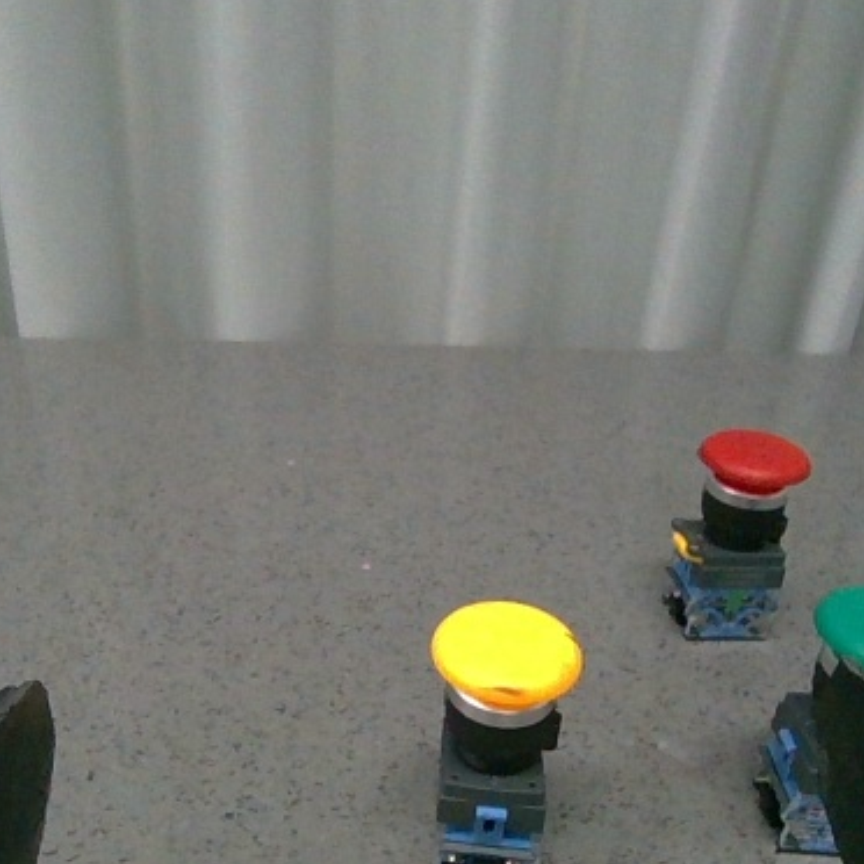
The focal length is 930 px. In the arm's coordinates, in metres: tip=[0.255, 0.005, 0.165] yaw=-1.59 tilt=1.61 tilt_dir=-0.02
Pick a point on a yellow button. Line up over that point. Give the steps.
Yellow button: at (502, 730)
Where the gripper would land: below the picture
Offset right in the picture ≈ 0.035 m
Offset up in the picture ≈ 0.103 m
Picture right, in the arm's axes = (cos(yaw), sin(yaw)) = (cos(-1.59), sin(-1.59)) = (-0.019, -1.000)
Picture up, in the arm's axes = (-sin(yaw), cos(yaw)) = (1.000, -0.019)
Move = offset right × picture right + offset up × picture up = 0.035 × (-0.019, -1.000) + 0.103 × (1.000, -0.019) = (0.102, -0.037) m
Goal = tip + move = (0.255, 0.005) + (0.102, -0.037) = (0.357, -0.032) m
Length of the move = √(0.102² + (-0.037)²) = 0.109 m
Lined up before the move (within 0.02 m)? 0.109 ≥ 0.02, so no
